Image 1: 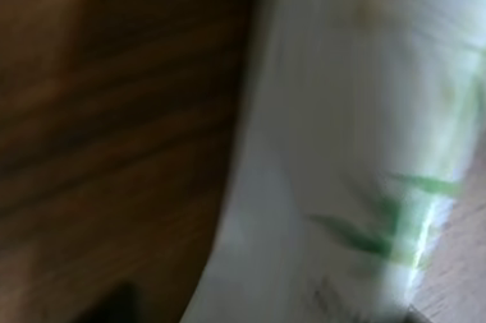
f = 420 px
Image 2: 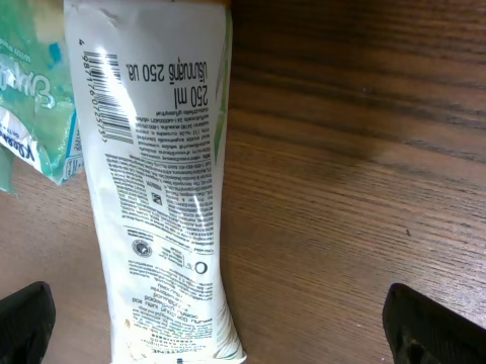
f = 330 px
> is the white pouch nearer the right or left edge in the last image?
Left.
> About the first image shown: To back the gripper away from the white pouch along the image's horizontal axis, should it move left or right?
Left.
